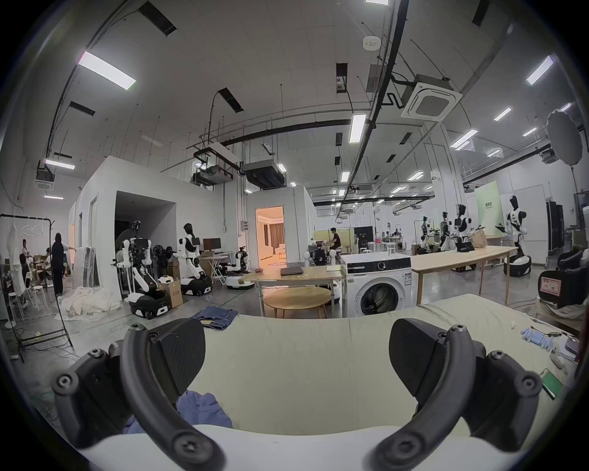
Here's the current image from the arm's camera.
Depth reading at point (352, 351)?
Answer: ~61.2 centimeters.
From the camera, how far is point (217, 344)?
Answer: ~71.0 centimeters.
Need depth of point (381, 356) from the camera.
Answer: ~53.0 centimeters.
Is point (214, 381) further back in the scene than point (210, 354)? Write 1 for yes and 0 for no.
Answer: 0
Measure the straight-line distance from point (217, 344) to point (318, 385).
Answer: ~54.2 centimeters.
